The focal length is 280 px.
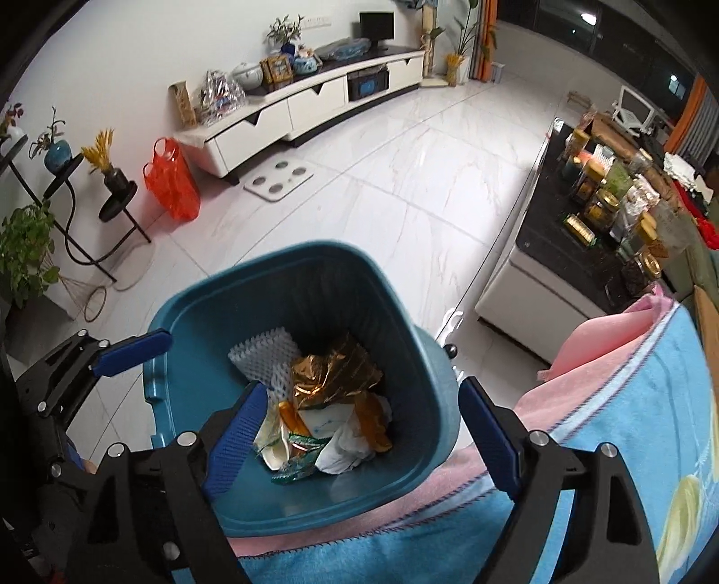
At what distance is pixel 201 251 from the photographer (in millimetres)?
1024

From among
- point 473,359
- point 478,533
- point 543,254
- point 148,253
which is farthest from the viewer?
point 148,253

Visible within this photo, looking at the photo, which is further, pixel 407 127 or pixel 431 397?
pixel 407 127

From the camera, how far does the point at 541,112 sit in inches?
72.16

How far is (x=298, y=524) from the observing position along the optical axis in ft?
0.393

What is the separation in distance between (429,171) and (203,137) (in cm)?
109.8

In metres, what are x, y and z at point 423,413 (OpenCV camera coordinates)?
(0.043, 0.069, 0.178)

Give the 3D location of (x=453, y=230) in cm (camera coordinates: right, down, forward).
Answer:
(37.8, -34.2, 106.1)

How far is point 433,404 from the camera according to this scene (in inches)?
6.45

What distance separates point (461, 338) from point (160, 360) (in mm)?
835

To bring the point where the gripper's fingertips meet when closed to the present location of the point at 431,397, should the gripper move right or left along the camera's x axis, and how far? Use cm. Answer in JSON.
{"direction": "right", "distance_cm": 4.3}

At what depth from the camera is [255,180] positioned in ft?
3.978

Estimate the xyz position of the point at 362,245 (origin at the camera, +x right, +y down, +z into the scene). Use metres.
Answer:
(0.003, -0.257, 1.025)

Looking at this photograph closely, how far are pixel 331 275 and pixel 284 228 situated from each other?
3.087 feet

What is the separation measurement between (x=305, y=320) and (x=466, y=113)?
7.265 ft

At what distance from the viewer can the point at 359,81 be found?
129.6cm

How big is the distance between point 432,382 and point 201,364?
195 mm

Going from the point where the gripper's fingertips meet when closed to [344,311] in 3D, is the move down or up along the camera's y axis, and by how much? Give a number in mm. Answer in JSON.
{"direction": "up", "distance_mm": 38}

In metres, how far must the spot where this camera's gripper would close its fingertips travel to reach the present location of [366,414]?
0.140

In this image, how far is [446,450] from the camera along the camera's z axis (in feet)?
0.489

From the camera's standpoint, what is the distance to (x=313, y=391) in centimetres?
26.9

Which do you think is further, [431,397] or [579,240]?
[579,240]

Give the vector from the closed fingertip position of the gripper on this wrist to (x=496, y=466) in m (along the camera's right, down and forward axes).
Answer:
(0.042, 0.012, -0.059)

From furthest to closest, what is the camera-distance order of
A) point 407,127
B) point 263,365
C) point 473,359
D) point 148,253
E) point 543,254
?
point 407,127 > point 148,253 > point 473,359 > point 543,254 > point 263,365

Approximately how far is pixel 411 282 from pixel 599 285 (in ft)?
2.025

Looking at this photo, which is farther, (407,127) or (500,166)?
(407,127)

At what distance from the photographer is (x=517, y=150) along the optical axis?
1.397 metres
